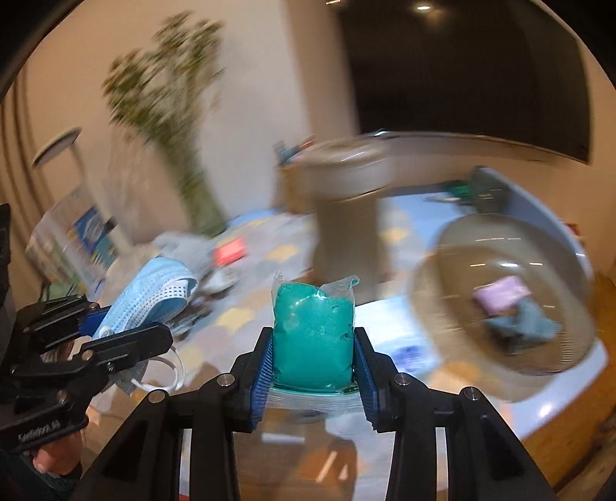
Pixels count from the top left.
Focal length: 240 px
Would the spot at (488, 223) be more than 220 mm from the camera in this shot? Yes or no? yes
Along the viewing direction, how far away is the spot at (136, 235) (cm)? 60.6 cm
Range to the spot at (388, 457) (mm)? 159 mm
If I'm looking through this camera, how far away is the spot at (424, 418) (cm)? 5.5 cm
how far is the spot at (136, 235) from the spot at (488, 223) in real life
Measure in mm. 900 mm
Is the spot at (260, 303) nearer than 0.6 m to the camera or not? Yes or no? yes
